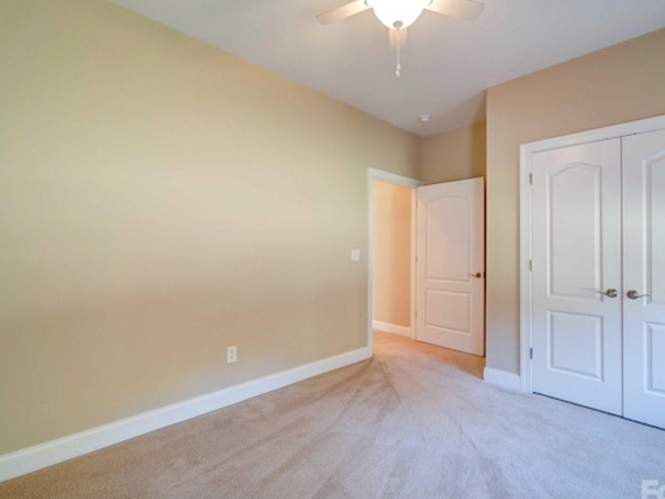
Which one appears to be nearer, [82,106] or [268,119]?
[82,106]

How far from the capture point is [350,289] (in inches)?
144

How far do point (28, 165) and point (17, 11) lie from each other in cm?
83

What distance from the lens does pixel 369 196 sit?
382 centimetres

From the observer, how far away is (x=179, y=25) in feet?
7.96

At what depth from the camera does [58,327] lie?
6.89ft

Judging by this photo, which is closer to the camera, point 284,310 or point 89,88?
point 89,88

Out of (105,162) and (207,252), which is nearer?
(105,162)

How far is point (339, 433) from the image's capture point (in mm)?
2304

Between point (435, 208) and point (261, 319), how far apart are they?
258cm

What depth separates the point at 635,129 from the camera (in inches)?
89.1

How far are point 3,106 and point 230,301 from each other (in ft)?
5.61

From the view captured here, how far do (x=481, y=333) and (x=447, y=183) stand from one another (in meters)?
1.85

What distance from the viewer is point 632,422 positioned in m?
2.30

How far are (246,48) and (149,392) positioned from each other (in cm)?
256

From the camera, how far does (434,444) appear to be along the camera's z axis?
2.13 m

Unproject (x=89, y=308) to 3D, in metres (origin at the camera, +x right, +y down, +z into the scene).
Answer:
(-1.44, 0.35, 2.19)

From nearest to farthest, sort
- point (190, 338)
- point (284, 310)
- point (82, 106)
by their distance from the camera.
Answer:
1. point (82, 106)
2. point (190, 338)
3. point (284, 310)

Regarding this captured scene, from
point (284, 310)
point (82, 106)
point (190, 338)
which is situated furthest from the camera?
point (284, 310)

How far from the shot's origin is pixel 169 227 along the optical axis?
97.6 inches

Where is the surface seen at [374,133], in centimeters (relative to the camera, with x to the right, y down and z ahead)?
(50, -133, 388)

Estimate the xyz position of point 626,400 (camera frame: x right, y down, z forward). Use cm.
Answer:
(212, 108, 234)

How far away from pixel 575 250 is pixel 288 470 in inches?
101
